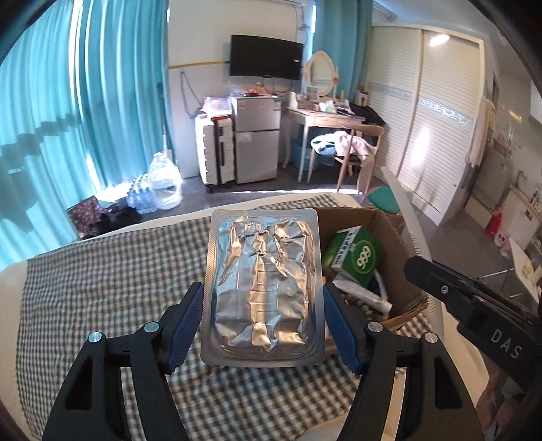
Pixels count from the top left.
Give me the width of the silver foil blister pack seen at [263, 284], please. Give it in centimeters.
I'd say 6.5 cm.
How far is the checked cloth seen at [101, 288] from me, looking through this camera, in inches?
Looks like 14.7 in.
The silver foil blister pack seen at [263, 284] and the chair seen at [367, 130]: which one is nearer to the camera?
Going with the silver foil blister pack.
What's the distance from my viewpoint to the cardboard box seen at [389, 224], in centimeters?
Looks like 35.7 cm.
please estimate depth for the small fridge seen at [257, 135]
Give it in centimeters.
About 164.2 cm from the camera.
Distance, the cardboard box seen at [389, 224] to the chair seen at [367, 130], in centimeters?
Looks like 133.1 cm.
